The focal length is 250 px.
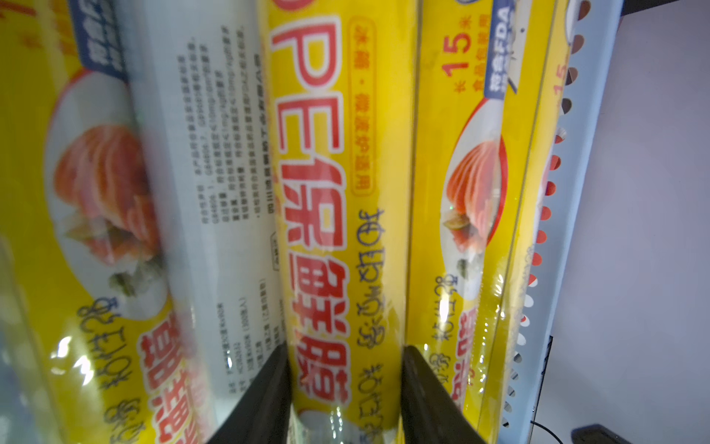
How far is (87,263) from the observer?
68mm

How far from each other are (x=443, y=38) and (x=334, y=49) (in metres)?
0.041

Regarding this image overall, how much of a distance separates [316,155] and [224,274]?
0.050 meters

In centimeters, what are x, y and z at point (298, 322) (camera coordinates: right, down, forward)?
(-1.5, 2.8, 7.3)

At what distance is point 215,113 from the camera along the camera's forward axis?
72mm

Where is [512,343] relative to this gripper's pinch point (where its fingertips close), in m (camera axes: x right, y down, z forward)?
(0.093, 0.016, 0.048)

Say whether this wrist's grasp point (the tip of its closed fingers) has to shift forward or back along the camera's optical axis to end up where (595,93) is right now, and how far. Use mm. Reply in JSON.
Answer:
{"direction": "forward", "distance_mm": 39}

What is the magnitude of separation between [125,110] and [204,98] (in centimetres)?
2.3

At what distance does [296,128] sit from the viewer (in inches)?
2.41

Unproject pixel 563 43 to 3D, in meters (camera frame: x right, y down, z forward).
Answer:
(0.087, -0.067, 0.101)

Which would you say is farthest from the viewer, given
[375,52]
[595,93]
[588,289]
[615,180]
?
[588,289]

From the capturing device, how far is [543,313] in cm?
17.0

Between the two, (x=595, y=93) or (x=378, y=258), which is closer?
(x=378, y=258)

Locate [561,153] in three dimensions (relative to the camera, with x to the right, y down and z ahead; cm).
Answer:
(12.6, -3.6, 14.8)

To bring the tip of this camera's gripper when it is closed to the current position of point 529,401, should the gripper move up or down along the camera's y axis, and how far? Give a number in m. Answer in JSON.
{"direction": "down", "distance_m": 0.078}

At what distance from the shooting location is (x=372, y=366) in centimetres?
7.3

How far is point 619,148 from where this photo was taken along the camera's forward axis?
1.185 ft

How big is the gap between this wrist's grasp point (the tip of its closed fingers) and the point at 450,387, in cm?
4.7

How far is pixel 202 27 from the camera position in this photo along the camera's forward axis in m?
0.067

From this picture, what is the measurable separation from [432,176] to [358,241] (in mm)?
39

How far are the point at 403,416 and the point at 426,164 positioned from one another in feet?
0.264

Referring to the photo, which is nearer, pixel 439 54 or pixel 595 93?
pixel 439 54

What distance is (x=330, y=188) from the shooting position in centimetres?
6.2

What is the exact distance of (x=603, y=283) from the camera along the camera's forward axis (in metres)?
0.398

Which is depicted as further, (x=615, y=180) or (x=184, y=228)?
(x=615, y=180)

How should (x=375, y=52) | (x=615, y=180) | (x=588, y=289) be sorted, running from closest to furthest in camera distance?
(x=375, y=52) < (x=615, y=180) < (x=588, y=289)

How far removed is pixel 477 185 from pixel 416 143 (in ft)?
0.084
